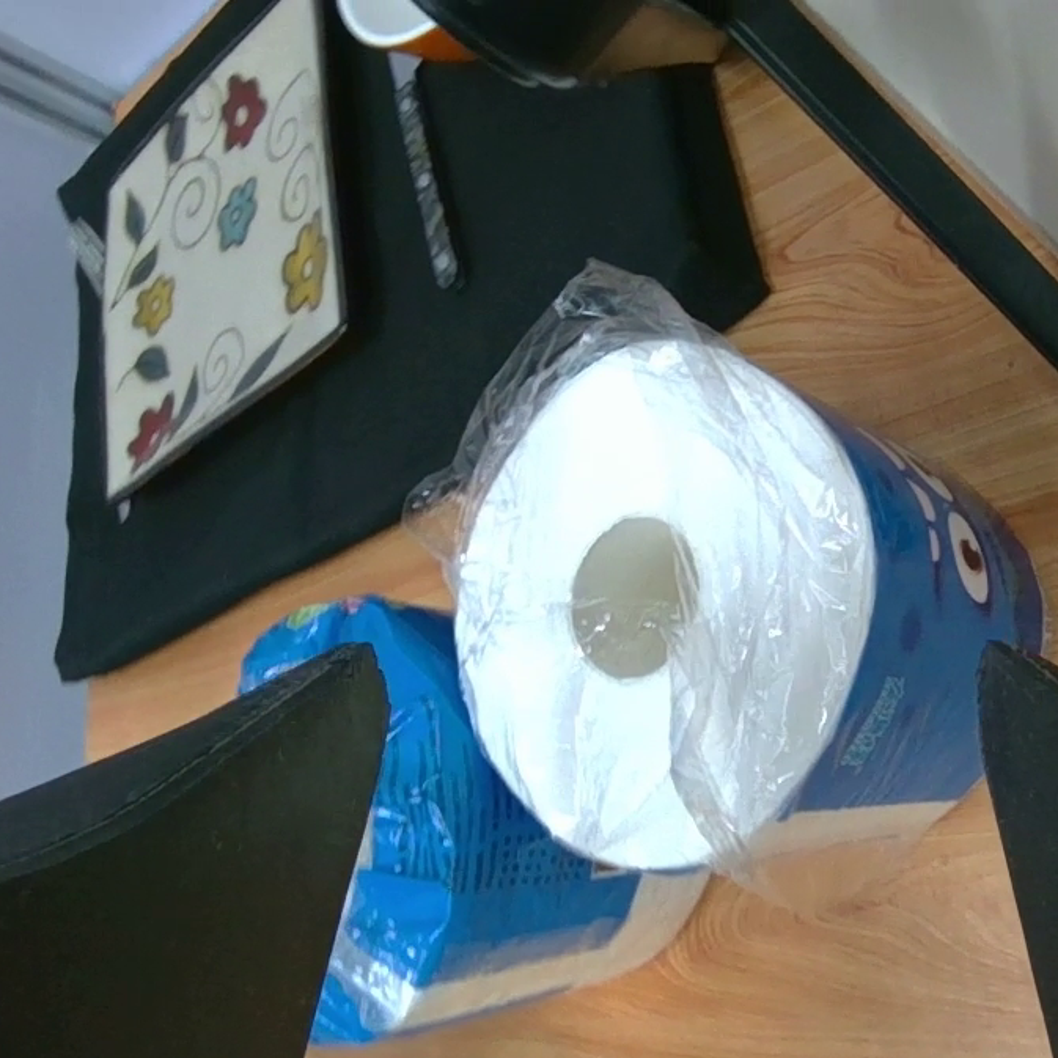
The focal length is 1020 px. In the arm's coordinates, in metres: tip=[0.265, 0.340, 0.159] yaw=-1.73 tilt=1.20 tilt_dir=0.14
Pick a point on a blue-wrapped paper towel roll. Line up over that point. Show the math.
Blue-wrapped paper towel roll: at (494, 922)
Where the gripper would land: (816, 697)
Gap right in the image ≈ -0.094 m
Gap up in the image ≈ -0.046 m
Image right, in the arm's axes = (cos(yaw), sin(yaw)) = (cos(-1.73), sin(-1.73)) = (-0.159, -0.987)
Image up, in the arm's axes = (-sin(yaw), cos(yaw)) = (0.987, -0.159)
Move = gap right * image right + gap up * image up = -0.094 * (-0.159, -0.987) + (-0.046) * (0.987, -0.159) = (-0.030, 0.100) m
Target = tip + move = (0.265, 0.340) + (-0.030, 0.100) = (0.235, 0.440) m
Length of the move = sqrt((-0.030)^2 + 0.100^2) = 0.104 m
Lined up before moving (within 0.02 m)? 0.104 >= 0.02, so no
